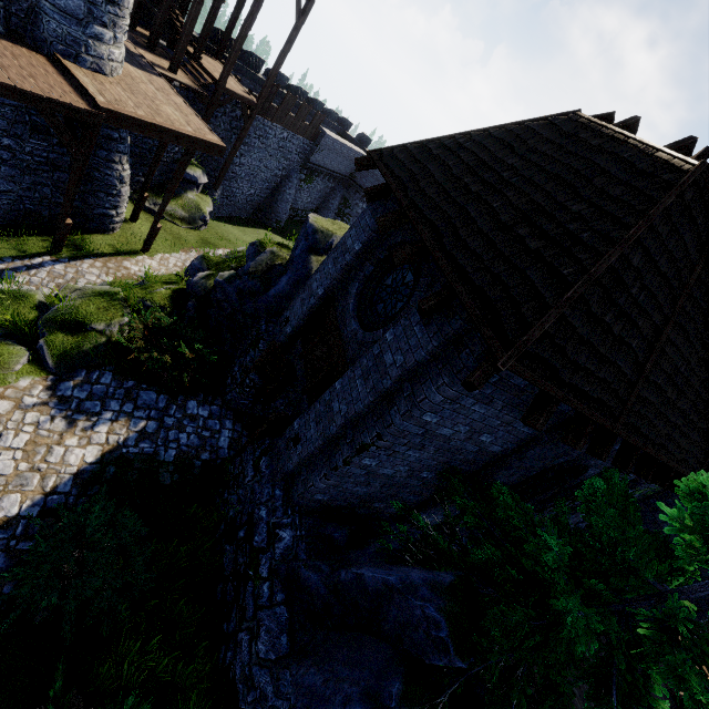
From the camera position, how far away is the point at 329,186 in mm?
36594

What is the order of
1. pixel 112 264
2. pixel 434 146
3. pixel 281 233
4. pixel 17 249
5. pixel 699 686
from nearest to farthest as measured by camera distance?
pixel 699 686 → pixel 434 146 → pixel 17 249 → pixel 112 264 → pixel 281 233

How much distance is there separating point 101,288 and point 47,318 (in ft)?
5.76

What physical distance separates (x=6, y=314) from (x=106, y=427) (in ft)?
13.7

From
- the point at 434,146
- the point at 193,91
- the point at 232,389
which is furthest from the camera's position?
the point at 193,91

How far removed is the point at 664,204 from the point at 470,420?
13.0 feet

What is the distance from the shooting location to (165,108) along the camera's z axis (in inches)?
528

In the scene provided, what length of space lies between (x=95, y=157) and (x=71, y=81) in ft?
10.6

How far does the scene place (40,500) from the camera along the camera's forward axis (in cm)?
677

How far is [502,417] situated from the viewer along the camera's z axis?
603 cm

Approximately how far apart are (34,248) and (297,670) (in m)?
15.8

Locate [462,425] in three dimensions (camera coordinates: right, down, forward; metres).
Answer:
(1.83, 1.21, 6.00)

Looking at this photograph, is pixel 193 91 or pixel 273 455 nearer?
pixel 273 455

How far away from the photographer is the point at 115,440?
820 centimetres

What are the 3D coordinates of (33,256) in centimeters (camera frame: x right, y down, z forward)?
(-1149, -351, 1270)

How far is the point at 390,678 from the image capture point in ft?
14.4

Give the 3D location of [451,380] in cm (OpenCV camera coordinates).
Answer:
(139, 37, 509)

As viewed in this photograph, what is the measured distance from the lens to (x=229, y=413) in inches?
407

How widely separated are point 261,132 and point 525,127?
22.6 meters

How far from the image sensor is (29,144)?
11.8 m

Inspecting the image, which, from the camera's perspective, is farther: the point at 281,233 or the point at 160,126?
the point at 281,233

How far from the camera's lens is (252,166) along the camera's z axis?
26.4 meters

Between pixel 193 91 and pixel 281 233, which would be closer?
pixel 193 91
